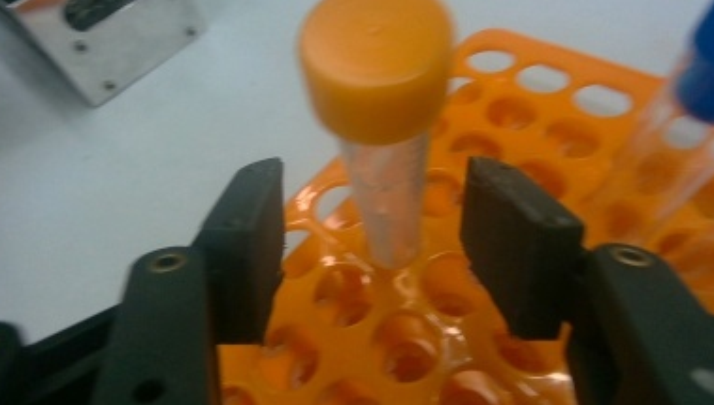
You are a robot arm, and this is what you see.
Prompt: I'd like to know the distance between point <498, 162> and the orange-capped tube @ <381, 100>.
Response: It comes to 5.2 cm.

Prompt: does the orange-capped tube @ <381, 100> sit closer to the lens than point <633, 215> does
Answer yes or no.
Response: yes

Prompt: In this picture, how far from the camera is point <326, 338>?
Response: About 11.3 cm.

